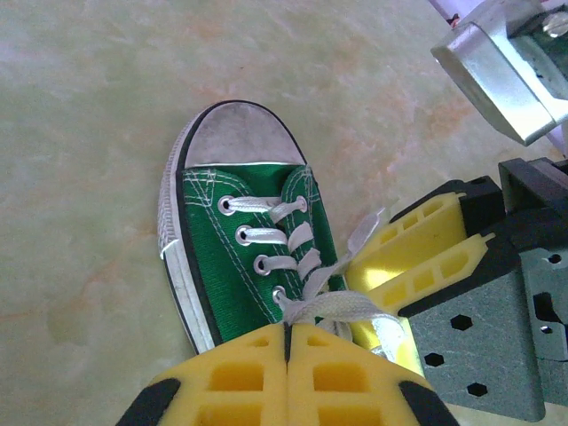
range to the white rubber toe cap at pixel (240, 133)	18.8 cm
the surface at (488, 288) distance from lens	9.9 cm
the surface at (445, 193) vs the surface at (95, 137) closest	the surface at (445, 193)
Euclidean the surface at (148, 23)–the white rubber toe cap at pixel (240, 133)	14.0 cm
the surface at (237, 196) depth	17.3 cm
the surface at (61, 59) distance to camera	20.6 cm
